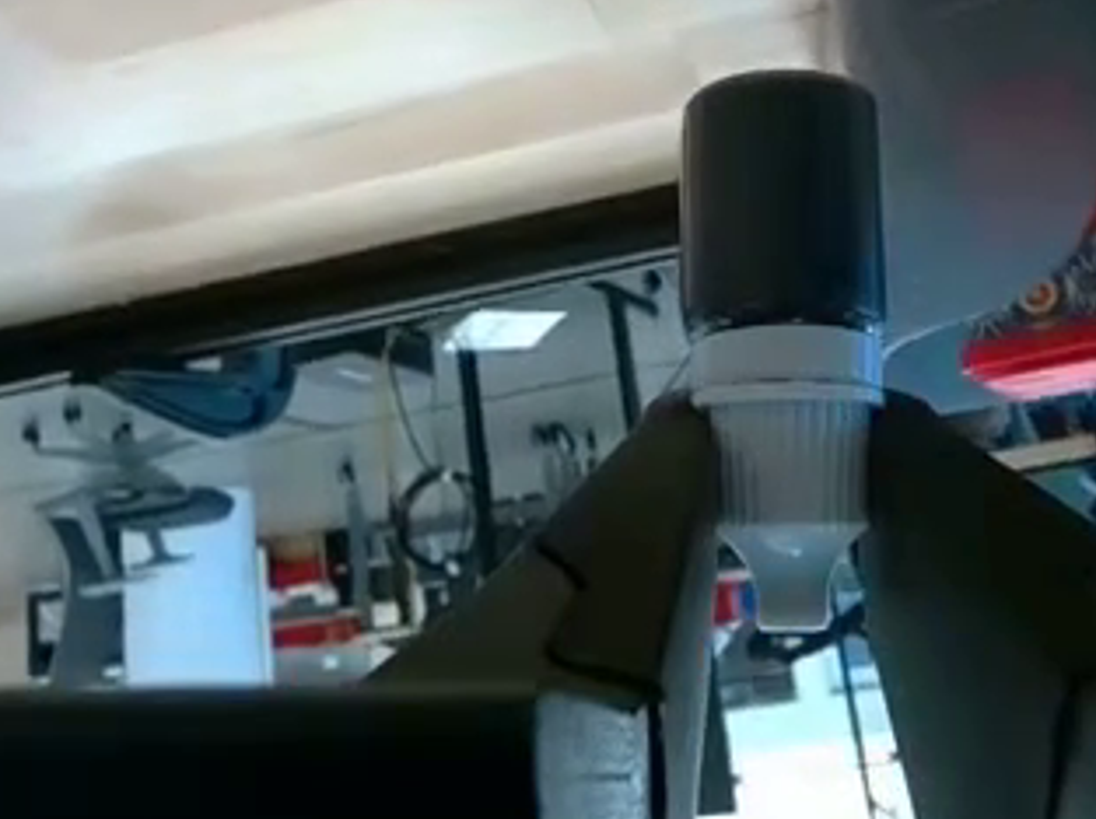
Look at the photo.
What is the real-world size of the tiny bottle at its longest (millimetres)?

50 mm

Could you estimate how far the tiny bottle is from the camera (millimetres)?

99 mm

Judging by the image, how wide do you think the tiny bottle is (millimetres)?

17 mm

